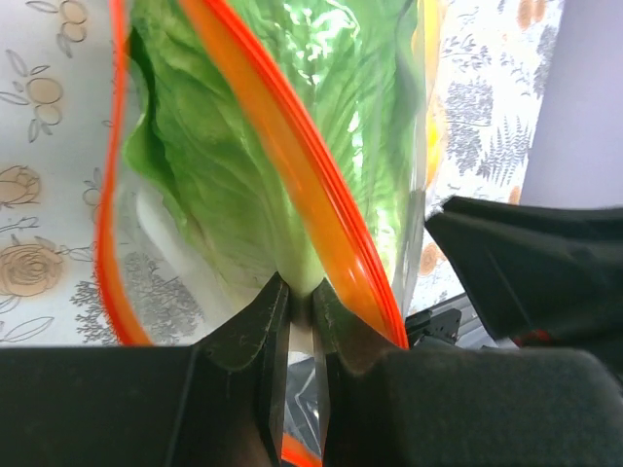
- Does the surface at column 548, row 330 sit beyond the 10 centimeters mark from the camera? Answer yes or no.
- Yes.
- How far is the surface at column 91, row 316 to the surface at column 595, row 326?
- Approx. 25.2 centimeters.
- What distance is the surface at column 258, row 346 from the camera at?
- Approx. 7.8 centimeters.
- Tell me the distance between the camera and the surface at column 91, row 316.
- Approx. 20.3 centimeters.
- What's the camera depth reading for the surface at column 257, row 305?
- Approx. 10.8 centimeters.
- The surface at column 298, row 162 or the surface at column 24, row 19, which one's closer?
- The surface at column 298, row 162.
- Estimate depth: the surface at column 595, row 326.
- Approx. 17.7 centimeters.
